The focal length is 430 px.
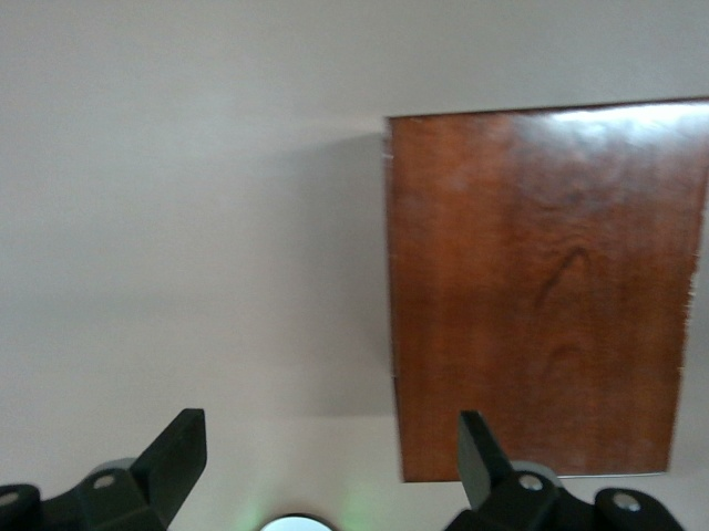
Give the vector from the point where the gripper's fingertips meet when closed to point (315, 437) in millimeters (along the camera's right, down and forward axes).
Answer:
(-56, 196, 496)

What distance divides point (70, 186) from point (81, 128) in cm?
7.9

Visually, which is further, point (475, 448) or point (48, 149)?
point (48, 149)

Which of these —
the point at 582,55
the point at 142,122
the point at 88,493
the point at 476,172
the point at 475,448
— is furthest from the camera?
the point at 142,122

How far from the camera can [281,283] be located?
600 mm

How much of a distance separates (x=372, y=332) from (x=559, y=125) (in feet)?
1.214

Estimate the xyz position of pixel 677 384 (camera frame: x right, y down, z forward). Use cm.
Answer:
(28.6, 10.3, 38.1)

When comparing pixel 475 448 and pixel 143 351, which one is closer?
pixel 475 448

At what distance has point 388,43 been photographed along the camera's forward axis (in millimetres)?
517

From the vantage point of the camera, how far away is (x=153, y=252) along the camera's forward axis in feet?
1.955

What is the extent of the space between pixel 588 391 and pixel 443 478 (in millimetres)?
160

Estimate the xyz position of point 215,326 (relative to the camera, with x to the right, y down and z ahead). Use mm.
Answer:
(-206, 82, 620)

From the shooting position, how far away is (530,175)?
34.6cm

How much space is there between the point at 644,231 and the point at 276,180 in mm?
413

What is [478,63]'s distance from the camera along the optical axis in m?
0.519

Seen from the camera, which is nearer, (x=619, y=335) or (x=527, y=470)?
(x=527, y=470)

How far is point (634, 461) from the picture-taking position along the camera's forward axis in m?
0.403

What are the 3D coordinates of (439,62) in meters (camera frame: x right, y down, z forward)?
(0.099, -0.254, 0.521)

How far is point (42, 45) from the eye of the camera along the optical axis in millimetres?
533

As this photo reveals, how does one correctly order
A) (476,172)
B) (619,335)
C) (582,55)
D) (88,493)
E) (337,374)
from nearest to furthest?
(88,493) < (476,172) < (619,335) < (582,55) < (337,374)

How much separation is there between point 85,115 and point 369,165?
374 millimetres

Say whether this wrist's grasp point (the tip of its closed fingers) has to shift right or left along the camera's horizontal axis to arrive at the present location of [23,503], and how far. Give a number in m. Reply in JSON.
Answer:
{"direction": "left", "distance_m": 0.064}

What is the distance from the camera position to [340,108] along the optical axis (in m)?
0.539

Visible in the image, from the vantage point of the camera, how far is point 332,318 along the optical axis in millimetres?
610

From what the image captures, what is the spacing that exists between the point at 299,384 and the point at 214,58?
1.498ft

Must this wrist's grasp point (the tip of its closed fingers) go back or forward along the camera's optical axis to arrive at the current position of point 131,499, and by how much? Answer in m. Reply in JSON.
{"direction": "back", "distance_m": 0.068}

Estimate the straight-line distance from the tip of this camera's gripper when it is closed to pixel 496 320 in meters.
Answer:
0.250
